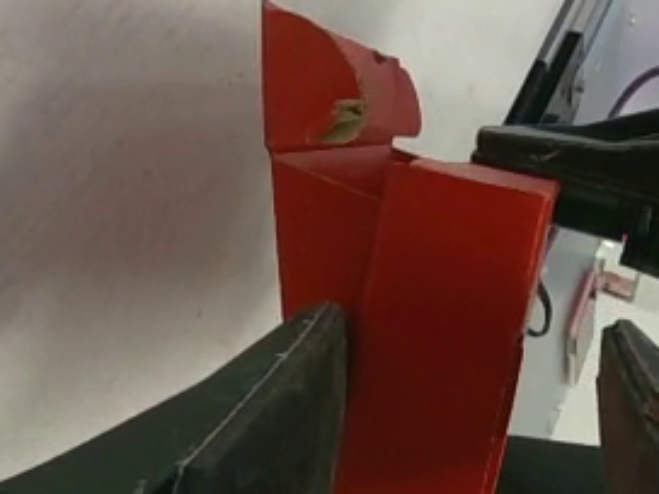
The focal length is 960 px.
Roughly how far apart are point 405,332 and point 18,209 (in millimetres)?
85

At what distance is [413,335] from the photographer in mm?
147

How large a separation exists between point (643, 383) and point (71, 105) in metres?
0.13

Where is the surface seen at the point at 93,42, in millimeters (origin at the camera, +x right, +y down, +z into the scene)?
(-46, -40, 197)

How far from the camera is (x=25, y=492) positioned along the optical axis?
8.3 centimetres

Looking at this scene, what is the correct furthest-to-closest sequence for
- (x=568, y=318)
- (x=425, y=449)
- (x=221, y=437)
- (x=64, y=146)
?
(x=568, y=318) > (x=64, y=146) > (x=425, y=449) > (x=221, y=437)

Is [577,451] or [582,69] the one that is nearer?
[577,451]

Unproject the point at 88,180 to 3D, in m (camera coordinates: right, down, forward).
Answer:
(-0.049, -0.014, 0.207)

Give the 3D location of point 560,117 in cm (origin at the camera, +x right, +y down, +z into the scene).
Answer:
(14.6, -8.2, 58.9)

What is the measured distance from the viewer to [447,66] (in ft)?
1.28

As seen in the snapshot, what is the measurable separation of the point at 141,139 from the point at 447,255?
9.8 cm

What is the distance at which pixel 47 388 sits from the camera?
0.701ft

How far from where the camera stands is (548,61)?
1.829 ft

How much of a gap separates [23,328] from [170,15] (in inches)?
2.88

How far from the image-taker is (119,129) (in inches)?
8.37

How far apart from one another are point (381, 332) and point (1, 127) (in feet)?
0.27

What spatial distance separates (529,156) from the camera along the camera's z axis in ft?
0.75

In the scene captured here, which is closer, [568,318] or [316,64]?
[316,64]

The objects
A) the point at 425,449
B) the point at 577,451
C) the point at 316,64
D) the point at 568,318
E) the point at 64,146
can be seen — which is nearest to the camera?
the point at 425,449

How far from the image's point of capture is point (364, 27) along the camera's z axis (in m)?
0.31

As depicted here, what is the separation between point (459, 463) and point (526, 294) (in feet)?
0.09

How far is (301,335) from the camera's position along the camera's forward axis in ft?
0.43
